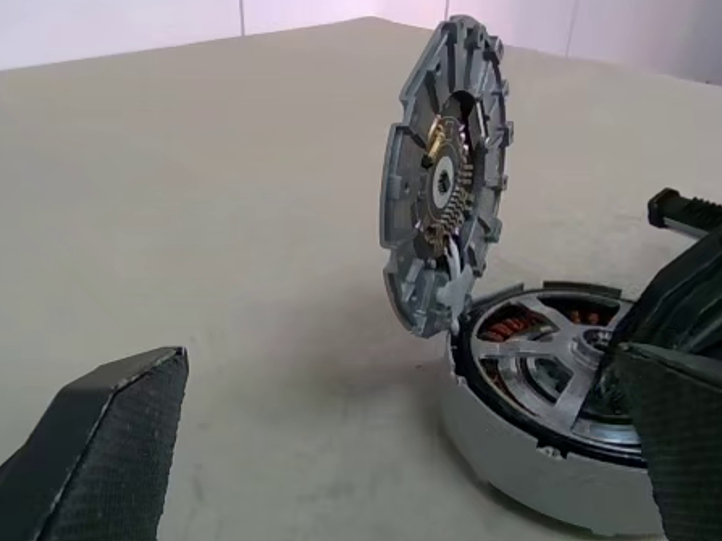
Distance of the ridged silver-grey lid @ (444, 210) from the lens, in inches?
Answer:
I'd estimate 6.5 inches.
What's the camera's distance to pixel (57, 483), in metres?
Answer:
It's 0.059 metres away.
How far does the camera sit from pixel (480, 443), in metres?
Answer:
Estimated at 0.164 metres.
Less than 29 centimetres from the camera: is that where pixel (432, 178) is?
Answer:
Yes.
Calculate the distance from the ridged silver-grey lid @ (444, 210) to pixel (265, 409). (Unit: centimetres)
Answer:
Straight line: 7.9 centimetres.
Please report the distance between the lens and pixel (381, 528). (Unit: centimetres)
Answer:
It's roughly 15.2 centimetres from the lens.
